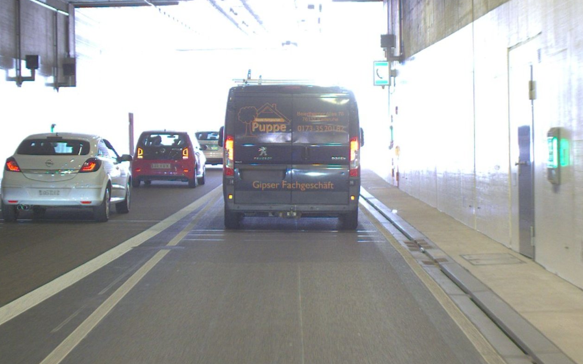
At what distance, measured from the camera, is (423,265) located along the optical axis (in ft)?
59.1

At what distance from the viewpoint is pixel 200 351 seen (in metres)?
11.2

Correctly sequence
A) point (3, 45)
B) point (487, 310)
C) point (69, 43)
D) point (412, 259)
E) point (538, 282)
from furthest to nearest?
point (69, 43), point (3, 45), point (412, 259), point (538, 282), point (487, 310)

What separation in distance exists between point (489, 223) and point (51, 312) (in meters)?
11.1

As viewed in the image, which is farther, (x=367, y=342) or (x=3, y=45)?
(x=3, y=45)

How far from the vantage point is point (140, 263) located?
59.3ft

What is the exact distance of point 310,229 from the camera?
78.3ft

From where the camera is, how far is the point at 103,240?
21.2 m

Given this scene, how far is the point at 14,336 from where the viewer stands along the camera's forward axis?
11981mm

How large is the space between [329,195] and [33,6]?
634 inches

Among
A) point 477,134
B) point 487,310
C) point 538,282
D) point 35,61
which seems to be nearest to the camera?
point 487,310

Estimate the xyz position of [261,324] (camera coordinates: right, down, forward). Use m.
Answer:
(-0.24, 1.13, 12.74)

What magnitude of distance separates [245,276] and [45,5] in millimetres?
22918

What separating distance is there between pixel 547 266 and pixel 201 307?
4989 mm

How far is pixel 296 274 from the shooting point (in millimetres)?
16806

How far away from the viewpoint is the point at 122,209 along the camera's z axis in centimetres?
2524

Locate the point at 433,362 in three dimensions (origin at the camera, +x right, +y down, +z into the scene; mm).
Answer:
(965, 1220, 10876)

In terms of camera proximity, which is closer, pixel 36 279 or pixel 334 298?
pixel 334 298

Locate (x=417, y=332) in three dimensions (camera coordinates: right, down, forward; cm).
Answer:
(98, 116, 1238)

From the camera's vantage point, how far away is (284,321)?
1297 cm

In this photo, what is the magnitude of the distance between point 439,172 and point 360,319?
18.4m

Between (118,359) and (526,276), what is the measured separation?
256 inches

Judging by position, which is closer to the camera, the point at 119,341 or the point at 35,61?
the point at 119,341
